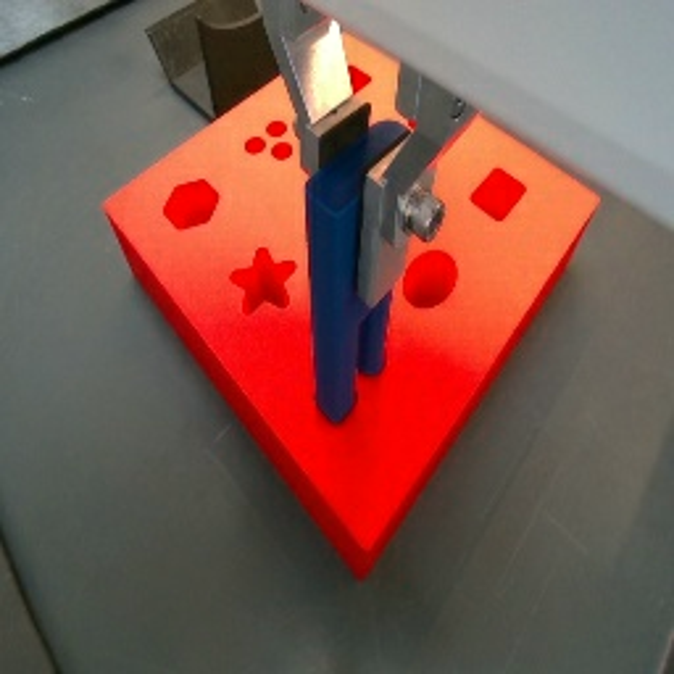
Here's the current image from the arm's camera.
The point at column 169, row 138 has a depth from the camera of 37 centimeters.
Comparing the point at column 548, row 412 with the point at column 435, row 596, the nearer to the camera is the point at column 435, row 596.
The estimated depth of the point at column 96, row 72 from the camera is 42 centimeters.
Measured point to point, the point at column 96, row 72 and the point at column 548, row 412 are 48 centimeters apart.
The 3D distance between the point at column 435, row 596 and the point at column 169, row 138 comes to 35 centimeters.
